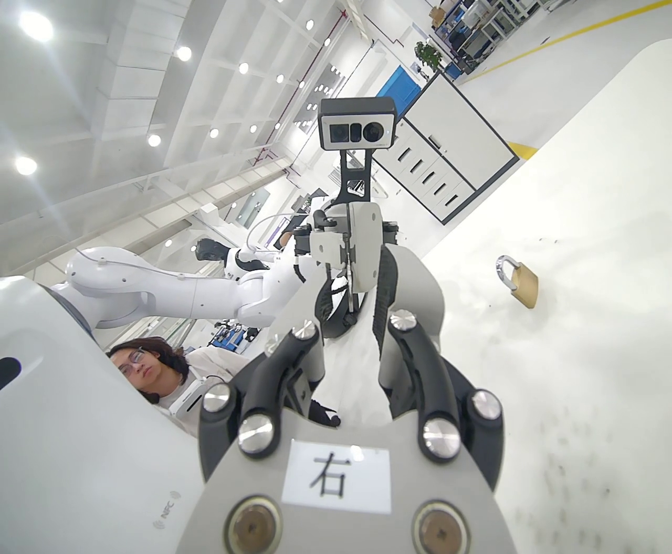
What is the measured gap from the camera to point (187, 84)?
3627mm

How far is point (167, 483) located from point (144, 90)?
4618 millimetres

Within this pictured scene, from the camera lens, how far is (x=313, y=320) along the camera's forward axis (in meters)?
0.094

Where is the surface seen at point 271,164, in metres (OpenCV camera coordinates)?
(-1.691, -2.441, 6.158)

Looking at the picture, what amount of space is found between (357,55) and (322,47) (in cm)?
87.7

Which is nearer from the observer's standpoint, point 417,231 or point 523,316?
point 523,316

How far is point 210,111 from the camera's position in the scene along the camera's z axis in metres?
4.412

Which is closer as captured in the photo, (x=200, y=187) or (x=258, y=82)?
(x=258, y=82)

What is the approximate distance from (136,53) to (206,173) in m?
2.848

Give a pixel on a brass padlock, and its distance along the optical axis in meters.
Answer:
(520, 284), 0.276 meters

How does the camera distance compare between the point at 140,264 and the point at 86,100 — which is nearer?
the point at 140,264

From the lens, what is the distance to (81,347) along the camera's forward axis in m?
0.289

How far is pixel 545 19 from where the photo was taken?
11.105 ft

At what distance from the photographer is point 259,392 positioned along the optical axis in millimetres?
66

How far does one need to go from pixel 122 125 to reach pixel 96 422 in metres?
4.565

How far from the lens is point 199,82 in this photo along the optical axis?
379.6 centimetres

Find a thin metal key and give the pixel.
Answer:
[348,284]

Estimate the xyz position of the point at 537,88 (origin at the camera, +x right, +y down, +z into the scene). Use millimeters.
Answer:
(1988, -1754, 2363)

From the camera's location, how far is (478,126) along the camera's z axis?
176.8cm
